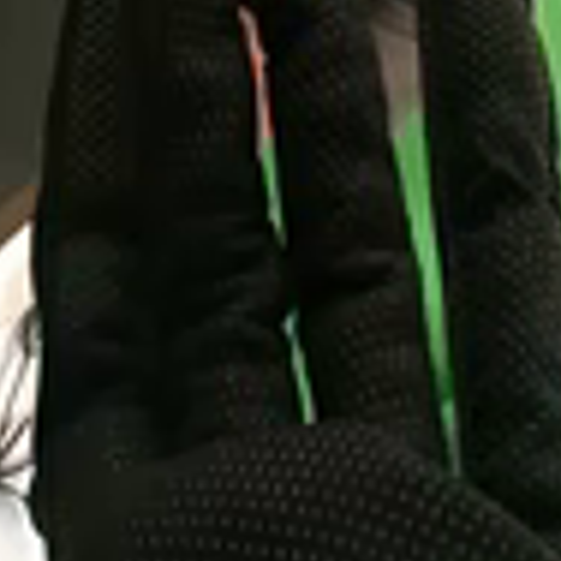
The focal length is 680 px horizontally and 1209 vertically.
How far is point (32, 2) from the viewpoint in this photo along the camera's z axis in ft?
0.922

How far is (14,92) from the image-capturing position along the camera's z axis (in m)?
0.263

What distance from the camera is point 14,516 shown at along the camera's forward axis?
0.241 meters

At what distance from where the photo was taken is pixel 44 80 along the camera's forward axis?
0.282 m

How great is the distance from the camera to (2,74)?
0.257 meters
